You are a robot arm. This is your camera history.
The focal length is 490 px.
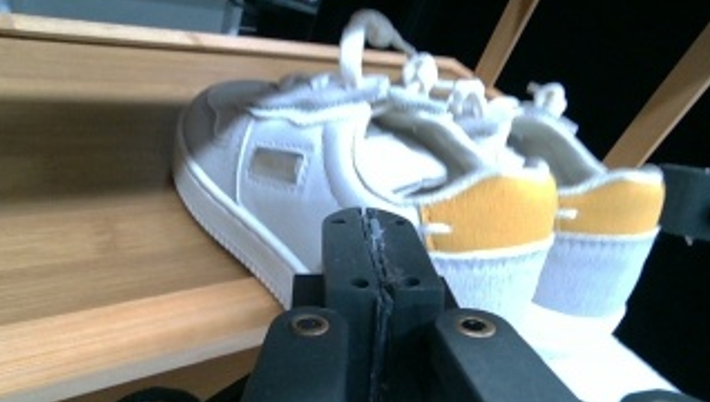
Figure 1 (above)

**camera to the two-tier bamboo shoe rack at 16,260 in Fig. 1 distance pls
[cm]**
13.9

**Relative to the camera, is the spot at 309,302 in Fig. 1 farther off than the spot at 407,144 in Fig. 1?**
no

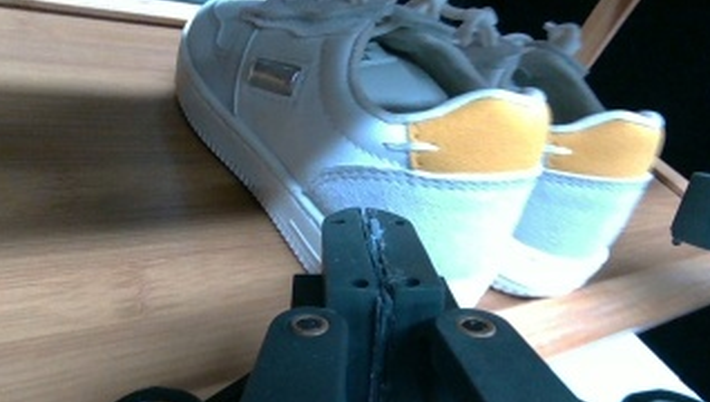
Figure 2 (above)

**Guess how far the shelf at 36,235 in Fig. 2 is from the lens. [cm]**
12.2

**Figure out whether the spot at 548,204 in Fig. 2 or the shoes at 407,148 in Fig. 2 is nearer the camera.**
shoes at 407,148 in Fig. 2

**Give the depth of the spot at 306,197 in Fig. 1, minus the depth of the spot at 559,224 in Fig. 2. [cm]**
-3.4

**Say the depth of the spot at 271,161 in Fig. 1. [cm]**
13.3

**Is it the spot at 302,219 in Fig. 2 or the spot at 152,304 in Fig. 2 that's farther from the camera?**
spot at 302,219 in Fig. 2

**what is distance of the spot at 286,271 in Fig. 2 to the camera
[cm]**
14.6

